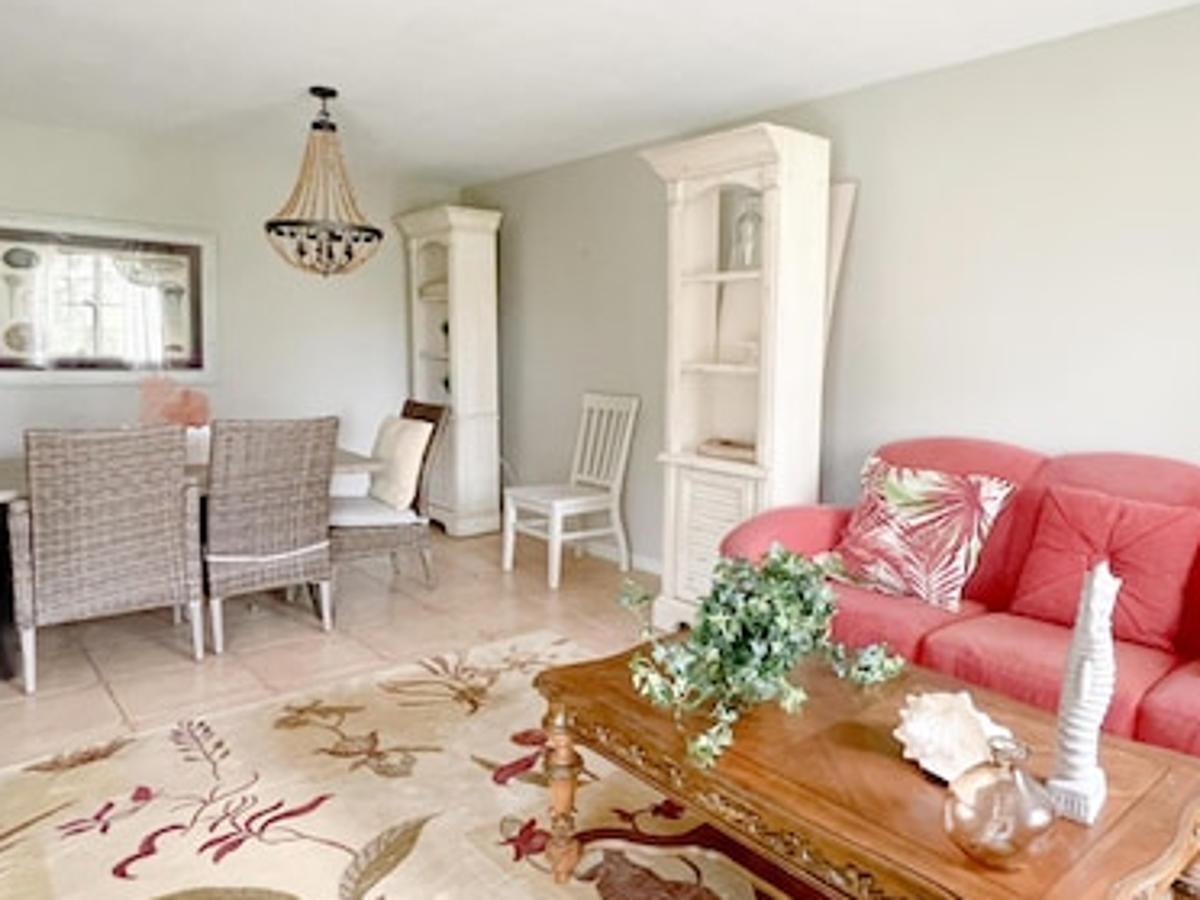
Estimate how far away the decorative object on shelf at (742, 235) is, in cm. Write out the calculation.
Opposite edges: (746, 190), (743, 269)
Physical size ≈ 36.1 cm
Size in pixels = √((746 − 743)² + (269 − 190)²) = 79 px
Focal length ≈ 830 px
Distance from the camera = focal length × physical size / size in pixels = 830 × 36.1 / 79 = 379.3 cm
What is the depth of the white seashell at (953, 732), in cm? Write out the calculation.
Opposite edges: (907, 695), (985, 765)
Physical size ≈ 19.0 cm
Size in pixels = √((985 − 907)² + (765 − 695)²) = 105 px
Distance from the camera = focal length × physical size / size in pixels = 830 × 19.0 / 105 = 150.2 cm
